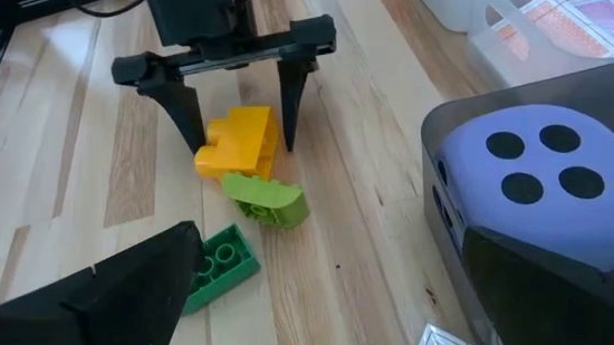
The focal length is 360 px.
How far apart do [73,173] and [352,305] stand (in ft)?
0.95

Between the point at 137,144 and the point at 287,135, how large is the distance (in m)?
0.15

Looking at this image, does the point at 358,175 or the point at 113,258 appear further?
the point at 358,175

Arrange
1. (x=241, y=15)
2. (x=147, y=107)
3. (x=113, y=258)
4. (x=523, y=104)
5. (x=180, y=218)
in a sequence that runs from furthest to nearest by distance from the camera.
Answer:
1. (x=147, y=107)
2. (x=180, y=218)
3. (x=241, y=15)
4. (x=523, y=104)
5. (x=113, y=258)

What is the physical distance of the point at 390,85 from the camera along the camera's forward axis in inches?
13.30

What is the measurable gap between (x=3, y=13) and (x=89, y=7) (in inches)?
4.81

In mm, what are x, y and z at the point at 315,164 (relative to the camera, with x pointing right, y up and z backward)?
(7, 6, -302)

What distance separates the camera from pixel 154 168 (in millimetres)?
329

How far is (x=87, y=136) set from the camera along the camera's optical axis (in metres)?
0.37

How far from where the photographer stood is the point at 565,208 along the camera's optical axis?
16.2cm

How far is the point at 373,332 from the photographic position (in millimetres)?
224

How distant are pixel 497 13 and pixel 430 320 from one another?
0.22 meters

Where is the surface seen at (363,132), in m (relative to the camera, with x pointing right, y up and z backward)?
(0.048, 0.034, -0.313)

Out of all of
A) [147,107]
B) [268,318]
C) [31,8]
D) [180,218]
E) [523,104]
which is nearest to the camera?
[523,104]

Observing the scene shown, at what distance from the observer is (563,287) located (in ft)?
0.24

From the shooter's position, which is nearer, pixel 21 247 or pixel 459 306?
pixel 459 306

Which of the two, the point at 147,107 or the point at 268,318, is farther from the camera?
the point at 147,107

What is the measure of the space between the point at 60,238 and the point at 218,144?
0.522 ft

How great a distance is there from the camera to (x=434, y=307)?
227 millimetres

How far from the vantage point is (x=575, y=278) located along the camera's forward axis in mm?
72

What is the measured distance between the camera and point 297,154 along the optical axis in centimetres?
31.1

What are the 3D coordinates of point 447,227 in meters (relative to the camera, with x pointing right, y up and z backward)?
(0.079, -0.031, -0.208)

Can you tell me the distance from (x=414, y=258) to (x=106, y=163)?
0.29m
